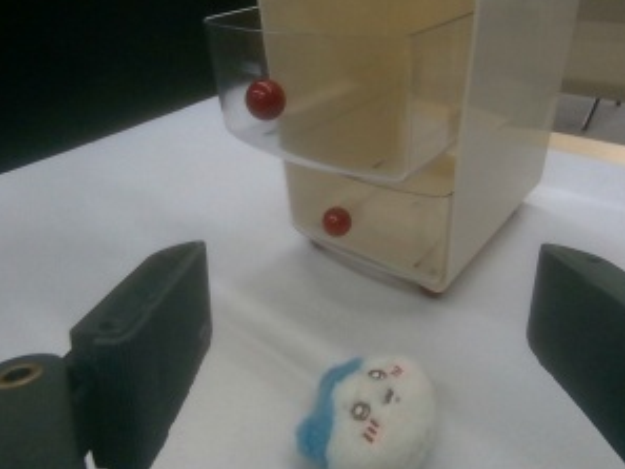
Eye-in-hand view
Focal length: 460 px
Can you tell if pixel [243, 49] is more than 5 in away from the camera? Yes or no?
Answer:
Yes.
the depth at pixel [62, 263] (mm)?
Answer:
355
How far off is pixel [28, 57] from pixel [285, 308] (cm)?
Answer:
72.3
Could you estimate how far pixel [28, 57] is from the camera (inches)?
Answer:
29.7
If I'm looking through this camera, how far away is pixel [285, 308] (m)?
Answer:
0.291
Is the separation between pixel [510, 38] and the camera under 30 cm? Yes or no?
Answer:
Yes.
